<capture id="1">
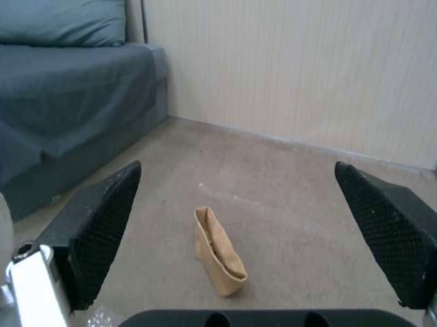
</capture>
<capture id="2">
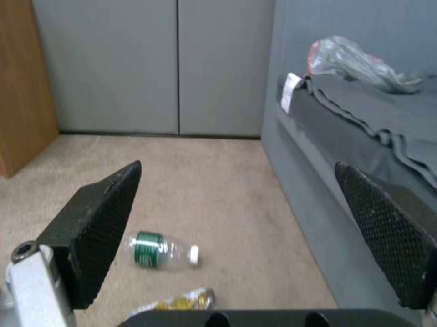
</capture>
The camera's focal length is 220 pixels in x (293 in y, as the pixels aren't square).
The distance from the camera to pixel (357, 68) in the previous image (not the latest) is 34.6 inches.
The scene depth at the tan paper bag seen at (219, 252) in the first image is 20.4 inches.
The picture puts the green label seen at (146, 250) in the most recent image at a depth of 20.5 inches.
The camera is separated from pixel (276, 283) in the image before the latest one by 20.9 inches.
